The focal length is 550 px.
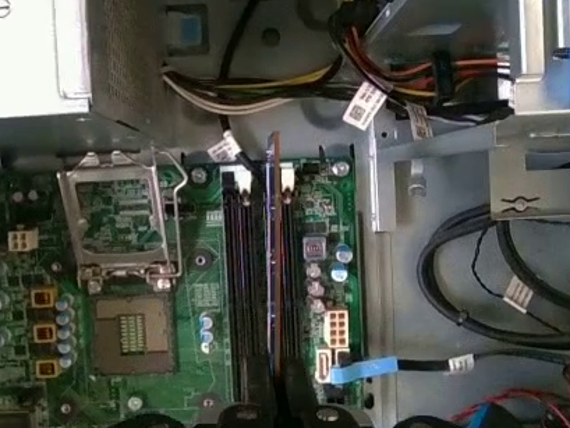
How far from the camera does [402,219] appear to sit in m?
0.301

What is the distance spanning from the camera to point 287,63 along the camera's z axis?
0.287 m

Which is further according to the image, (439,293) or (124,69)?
(439,293)

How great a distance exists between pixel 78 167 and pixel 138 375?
0.369ft

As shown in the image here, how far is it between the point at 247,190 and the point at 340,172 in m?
0.050

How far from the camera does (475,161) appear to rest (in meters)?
0.301

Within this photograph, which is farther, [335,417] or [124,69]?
[124,69]

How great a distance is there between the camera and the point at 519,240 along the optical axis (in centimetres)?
30.0

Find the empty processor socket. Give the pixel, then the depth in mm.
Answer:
[128, 331], 279 mm

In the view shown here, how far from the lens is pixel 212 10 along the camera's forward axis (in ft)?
0.930

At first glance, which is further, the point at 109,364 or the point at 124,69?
the point at 109,364

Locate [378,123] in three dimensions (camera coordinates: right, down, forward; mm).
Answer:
(47, -47, 286)

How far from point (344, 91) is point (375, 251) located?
8.6 cm

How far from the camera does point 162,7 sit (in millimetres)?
279

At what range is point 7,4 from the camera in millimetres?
132

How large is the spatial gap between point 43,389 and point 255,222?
142 millimetres

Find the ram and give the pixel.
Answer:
(275, 283)

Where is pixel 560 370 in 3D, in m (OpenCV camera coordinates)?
(0.143, 0.081, 0.300)

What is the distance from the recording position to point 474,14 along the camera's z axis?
0.203m
